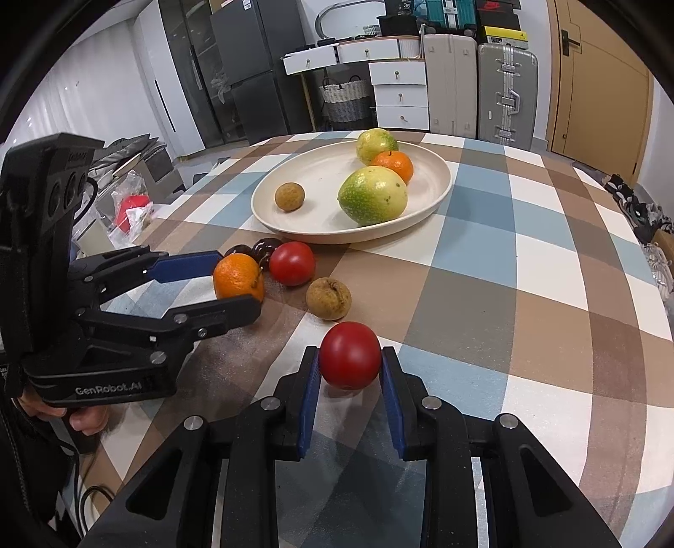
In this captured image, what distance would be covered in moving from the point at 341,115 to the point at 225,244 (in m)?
2.099

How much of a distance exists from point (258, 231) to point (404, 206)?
0.559ft

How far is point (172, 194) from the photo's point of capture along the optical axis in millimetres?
1630

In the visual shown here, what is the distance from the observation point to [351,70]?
5.086 feet

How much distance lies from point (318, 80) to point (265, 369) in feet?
8.084

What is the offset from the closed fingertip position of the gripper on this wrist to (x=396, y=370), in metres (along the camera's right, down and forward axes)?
(0.018, -0.005, -0.029)

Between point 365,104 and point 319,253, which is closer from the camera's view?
point 319,253

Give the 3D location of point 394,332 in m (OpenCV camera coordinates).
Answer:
(0.032, 0.029, 0.180)

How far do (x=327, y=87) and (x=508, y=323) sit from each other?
7.356 ft

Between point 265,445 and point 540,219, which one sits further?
point 540,219

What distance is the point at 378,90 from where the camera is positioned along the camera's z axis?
150.9 centimetres

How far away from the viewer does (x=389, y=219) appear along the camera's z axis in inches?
8.82

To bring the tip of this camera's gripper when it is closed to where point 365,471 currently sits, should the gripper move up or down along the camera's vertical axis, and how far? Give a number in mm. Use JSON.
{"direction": "down", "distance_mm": 68}

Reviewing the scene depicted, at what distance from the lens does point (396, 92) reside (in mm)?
1467

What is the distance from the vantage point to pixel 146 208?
2.034 ft

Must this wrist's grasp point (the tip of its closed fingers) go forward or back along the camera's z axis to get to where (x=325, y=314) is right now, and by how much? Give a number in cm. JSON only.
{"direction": "forward", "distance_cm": 5.0}

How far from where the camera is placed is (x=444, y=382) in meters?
0.152

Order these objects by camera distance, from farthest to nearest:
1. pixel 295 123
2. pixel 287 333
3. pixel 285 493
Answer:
pixel 295 123, pixel 287 333, pixel 285 493

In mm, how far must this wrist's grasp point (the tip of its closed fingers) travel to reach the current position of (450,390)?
70

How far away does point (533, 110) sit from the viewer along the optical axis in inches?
41.61

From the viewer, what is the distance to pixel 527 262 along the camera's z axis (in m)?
0.200

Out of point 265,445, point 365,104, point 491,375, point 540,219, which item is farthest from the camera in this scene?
point 365,104

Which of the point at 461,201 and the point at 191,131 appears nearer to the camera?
the point at 461,201

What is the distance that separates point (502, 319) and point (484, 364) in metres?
0.041

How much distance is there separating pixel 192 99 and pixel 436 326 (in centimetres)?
366.7

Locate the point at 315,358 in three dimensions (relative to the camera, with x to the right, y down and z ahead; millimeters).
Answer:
(-15, 30, 113)

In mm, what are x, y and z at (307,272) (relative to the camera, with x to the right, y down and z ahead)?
(-34, -16, 208)
